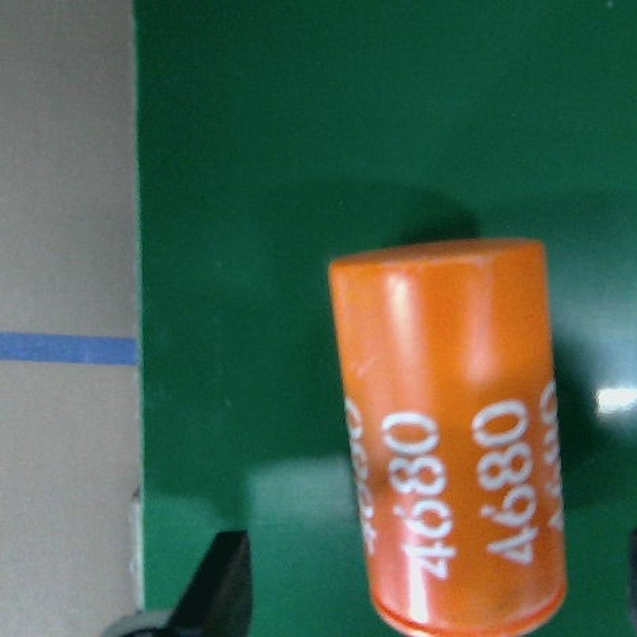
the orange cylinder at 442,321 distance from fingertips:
0.071 metres.
